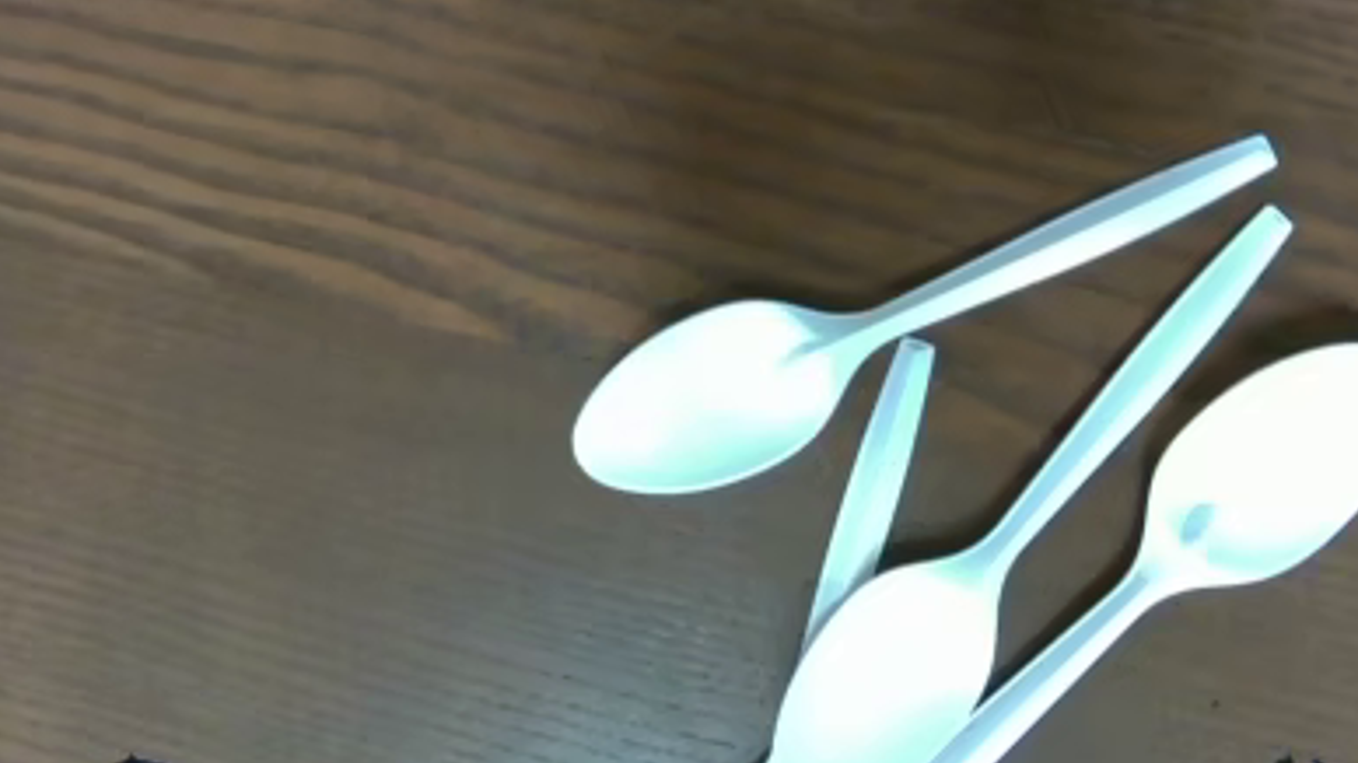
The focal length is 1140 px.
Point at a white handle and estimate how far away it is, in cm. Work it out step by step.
Pixel: (1135, 211)
Edges: (845, 338), (1272, 152)
Apparent size = √((1272 − 845)² + (338 − 152)²) = 466 px
True size ≈ 10.4 cm
Distance = focal length × true size / apparent size = 1140 × 10.4 / 466 = 25.4 cm
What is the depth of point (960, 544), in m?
0.253
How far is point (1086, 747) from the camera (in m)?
0.249
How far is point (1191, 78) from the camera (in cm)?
25.5
